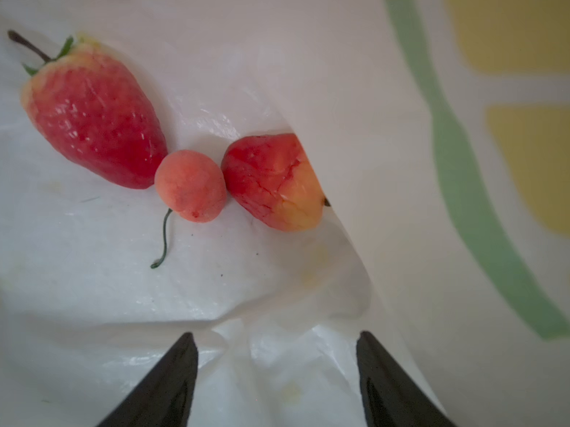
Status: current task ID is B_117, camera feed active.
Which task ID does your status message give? B_117
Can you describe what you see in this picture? A strawberry, a small round pink fruit and a red and yellow fruit lie in a row on a wrinkled white surface, with a white item with green and yellow markings on the right and two dark gripper fingers at the bottom.
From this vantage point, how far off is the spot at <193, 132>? 16.8 cm
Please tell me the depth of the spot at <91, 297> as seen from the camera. 13.9 cm
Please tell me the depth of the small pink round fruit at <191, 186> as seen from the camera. 12.8 cm
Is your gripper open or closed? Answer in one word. Open
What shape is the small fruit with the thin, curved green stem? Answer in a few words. Round, like a ball
